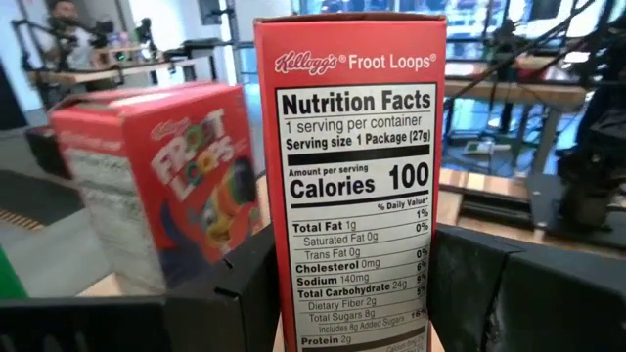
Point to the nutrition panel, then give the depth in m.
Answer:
[297, 292], 0.082 m

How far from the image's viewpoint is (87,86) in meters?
2.526

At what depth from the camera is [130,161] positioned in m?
0.113

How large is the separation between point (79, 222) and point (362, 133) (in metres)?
2.528

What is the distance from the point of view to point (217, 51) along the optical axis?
3566 mm

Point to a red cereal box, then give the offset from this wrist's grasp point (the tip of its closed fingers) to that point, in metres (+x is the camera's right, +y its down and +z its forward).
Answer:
(357,196), offset (0.000, -0.015, -0.032)

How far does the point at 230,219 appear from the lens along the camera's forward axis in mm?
167

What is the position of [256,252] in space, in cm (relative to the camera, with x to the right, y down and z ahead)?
(-1.5, 1.8, 7.8)

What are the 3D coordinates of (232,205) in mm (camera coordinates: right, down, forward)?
(-44, 14, 167)

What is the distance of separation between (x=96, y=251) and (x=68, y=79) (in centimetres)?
141.6

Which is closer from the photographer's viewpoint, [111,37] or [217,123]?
[217,123]

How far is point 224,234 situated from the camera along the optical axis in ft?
0.538

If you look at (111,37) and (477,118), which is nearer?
(111,37)

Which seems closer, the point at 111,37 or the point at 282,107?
the point at 282,107

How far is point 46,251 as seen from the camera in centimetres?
177.3

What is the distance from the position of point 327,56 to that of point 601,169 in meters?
0.510

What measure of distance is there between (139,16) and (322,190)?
13.509 feet

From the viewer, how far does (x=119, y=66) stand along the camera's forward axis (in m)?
2.624

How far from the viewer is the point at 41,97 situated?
8.437 ft
